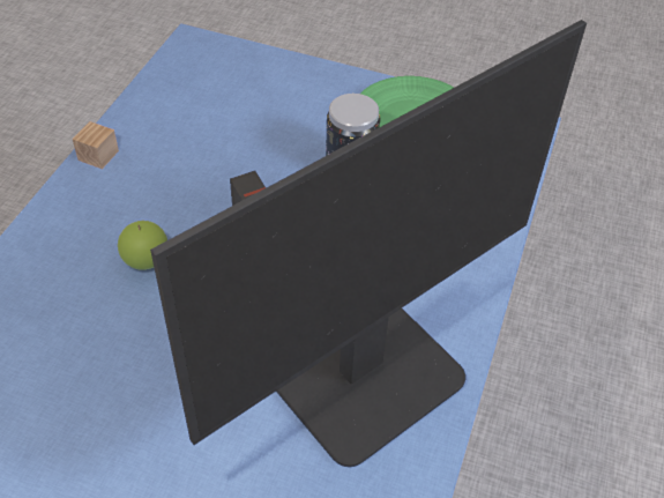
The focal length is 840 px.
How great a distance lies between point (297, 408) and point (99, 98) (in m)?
2.034

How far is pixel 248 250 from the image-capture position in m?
0.750

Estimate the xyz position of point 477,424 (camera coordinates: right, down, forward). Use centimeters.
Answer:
(35.7, 43.1, 209.8)

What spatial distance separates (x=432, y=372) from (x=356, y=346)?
14.0 centimetres

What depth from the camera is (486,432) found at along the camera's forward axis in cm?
208.5

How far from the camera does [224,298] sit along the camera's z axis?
77.5cm

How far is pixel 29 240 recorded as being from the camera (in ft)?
4.185

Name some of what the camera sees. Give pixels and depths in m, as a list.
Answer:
- cube (95, 145): 1.345 m
- monitor (359, 261): 0.898 m

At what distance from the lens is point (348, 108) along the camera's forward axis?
1296mm

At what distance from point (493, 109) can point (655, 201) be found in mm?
1911

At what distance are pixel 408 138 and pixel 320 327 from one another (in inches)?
9.81

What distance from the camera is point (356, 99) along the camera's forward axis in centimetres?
130.8

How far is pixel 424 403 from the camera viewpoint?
3.627 ft

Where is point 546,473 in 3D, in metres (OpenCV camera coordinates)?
(0.506, 0.528, 2.022)

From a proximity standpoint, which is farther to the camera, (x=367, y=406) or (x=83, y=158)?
(x=83, y=158)

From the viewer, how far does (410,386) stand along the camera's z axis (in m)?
1.121

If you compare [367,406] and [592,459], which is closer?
[367,406]

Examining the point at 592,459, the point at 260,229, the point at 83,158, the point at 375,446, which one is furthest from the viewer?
the point at 592,459
